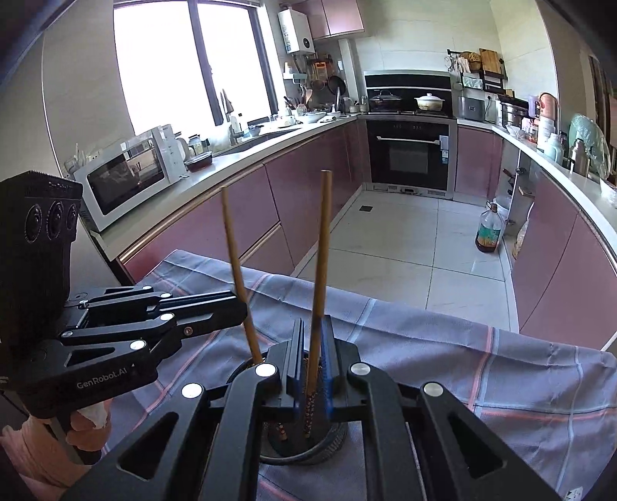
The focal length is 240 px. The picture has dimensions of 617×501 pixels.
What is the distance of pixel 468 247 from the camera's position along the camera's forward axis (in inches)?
54.92

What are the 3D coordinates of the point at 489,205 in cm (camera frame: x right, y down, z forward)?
(122.4, -41.6, 123.7)

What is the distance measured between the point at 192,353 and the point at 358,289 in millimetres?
1126

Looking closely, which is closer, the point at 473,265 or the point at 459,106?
the point at 473,265

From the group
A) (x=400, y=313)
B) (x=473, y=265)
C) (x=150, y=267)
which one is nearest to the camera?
(x=400, y=313)

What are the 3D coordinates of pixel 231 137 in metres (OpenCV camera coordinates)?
(-0.515, -0.845, 1.319)

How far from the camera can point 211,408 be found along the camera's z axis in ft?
0.199

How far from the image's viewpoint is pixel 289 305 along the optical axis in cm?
32.8

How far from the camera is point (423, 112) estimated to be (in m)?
1.624

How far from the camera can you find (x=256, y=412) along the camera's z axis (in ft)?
0.190

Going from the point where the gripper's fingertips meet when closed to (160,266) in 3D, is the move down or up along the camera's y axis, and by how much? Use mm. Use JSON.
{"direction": "up", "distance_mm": 37}

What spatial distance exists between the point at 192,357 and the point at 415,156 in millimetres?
2225

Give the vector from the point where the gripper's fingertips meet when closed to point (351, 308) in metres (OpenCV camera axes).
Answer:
(0.053, 0.018, 0.172)

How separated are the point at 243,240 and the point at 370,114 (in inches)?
67.30

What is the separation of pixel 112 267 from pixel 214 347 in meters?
0.472

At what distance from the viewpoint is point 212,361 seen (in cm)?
27.6

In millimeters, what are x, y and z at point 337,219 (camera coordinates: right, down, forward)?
(222, -382, 1880)

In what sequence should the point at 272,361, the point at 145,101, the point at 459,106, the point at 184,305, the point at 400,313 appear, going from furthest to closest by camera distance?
the point at 459,106 → the point at 145,101 → the point at 400,313 → the point at 184,305 → the point at 272,361

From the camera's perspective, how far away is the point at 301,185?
1.302 metres

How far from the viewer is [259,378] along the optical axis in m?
0.069

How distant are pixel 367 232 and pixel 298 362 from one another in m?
1.728

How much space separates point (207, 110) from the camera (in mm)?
1299

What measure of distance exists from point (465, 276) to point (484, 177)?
1111 millimetres

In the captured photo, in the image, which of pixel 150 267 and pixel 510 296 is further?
pixel 510 296

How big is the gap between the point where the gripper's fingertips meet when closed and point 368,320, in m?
0.172

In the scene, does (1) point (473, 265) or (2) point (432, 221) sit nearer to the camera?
(1) point (473, 265)

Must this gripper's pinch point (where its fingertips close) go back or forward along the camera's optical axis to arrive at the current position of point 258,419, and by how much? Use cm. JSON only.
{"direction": "back", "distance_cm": 7.1}
